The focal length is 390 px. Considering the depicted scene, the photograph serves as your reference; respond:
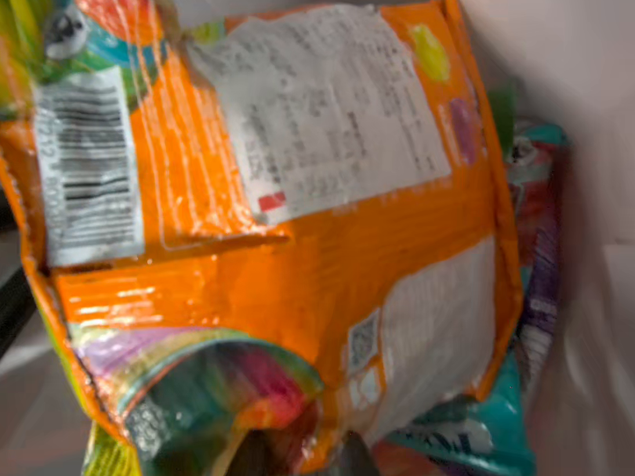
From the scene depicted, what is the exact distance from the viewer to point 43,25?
0.068 metres

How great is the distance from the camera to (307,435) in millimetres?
86

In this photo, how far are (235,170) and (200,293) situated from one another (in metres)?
0.023

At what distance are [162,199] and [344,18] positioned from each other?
0.197 ft

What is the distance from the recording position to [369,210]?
8.5 cm

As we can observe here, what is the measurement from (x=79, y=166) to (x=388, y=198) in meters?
0.062

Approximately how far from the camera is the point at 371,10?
0.101 meters

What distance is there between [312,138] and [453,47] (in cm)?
5.3

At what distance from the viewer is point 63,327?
2.82 inches

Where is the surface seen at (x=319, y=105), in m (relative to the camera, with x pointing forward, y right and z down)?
(0.081, 0.000, -0.026)

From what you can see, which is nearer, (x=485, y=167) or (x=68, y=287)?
(x=68, y=287)

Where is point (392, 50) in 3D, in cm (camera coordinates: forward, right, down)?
(9.5, 1.8, -4.3)

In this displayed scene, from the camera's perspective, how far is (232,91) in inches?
2.94

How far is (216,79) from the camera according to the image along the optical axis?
0.075 metres

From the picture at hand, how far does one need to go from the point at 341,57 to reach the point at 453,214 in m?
0.045

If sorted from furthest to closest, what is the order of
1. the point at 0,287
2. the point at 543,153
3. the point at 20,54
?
1. the point at 543,153
2. the point at 0,287
3. the point at 20,54

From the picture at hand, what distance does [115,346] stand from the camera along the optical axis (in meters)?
0.073

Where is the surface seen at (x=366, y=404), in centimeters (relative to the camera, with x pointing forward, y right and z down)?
(9.2, 1.1, 3.6)

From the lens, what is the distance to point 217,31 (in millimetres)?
82

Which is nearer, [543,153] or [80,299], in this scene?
[80,299]

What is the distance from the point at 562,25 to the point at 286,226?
0.297 feet

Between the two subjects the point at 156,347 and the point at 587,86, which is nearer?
the point at 156,347

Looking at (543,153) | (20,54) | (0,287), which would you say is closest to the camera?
(20,54)
